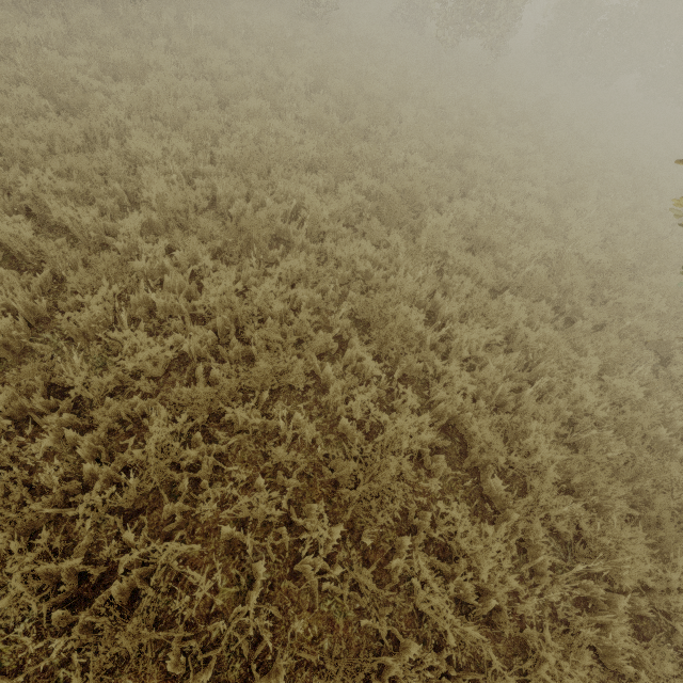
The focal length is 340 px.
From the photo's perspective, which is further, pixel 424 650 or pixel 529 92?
pixel 529 92

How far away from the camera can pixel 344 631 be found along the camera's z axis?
115 inches

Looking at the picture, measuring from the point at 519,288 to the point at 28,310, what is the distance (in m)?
7.20

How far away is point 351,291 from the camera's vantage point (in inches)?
202

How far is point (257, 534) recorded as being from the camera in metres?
3.21

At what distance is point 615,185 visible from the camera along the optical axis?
9750 mm

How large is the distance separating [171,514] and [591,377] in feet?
18.8

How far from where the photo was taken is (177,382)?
3.75 metres

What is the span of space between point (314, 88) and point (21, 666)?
12.3 metres

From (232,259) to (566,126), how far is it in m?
14.6

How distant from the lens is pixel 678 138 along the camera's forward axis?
15.8 metres

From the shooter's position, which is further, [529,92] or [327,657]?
[529,92]

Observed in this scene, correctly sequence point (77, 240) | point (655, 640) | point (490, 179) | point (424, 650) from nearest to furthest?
point (424, 650), point (655, 640), point (77, 240), point (490, 179)

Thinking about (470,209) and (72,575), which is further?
(470,209)

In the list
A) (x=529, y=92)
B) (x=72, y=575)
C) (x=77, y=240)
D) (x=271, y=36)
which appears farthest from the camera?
(x=529, y=92)

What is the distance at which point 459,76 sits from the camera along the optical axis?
13.5m

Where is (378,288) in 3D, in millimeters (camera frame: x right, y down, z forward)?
(598, -859, 5551)

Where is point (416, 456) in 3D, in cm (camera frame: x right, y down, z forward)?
(86, 132, 392)

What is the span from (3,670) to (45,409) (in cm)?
197

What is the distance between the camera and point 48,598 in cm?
265

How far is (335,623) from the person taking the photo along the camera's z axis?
9.66ft

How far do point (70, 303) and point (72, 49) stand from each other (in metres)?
7.74

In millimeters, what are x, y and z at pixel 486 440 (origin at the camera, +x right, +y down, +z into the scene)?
(1572, 1073, 3713)
